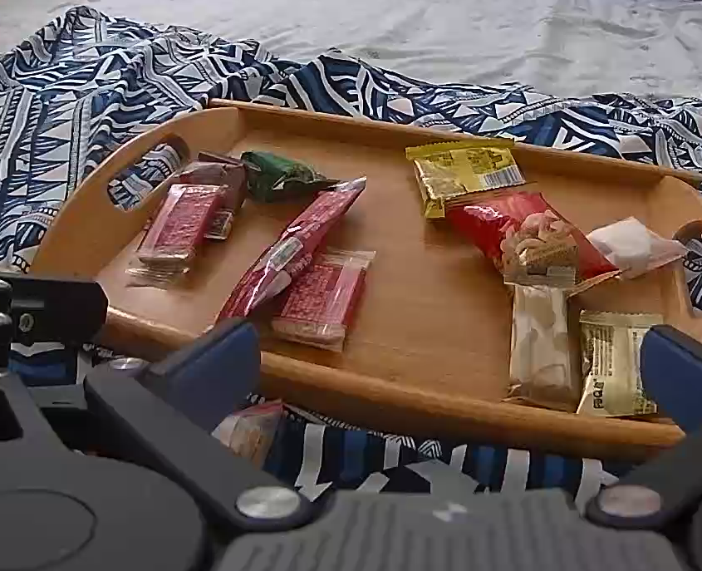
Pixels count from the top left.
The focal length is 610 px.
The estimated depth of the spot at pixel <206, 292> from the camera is 314 millimetres.
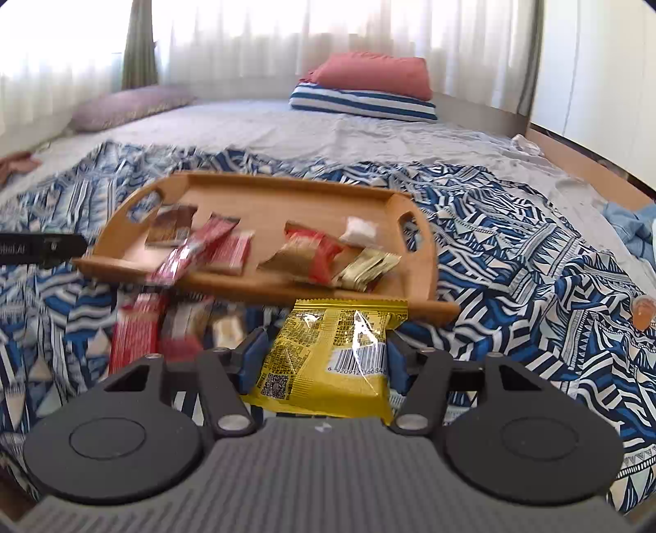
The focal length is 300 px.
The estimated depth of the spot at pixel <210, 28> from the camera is 1288 millimetres.
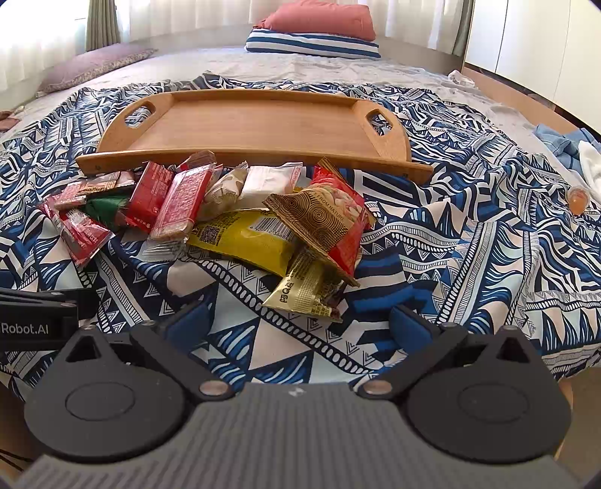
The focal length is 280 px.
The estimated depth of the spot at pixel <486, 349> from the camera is 62 millimetres.
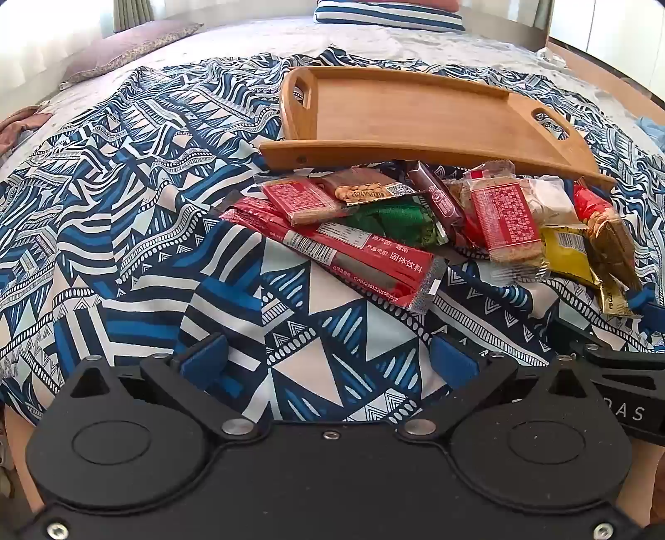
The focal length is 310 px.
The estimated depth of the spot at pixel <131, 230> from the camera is 190 millimetres.
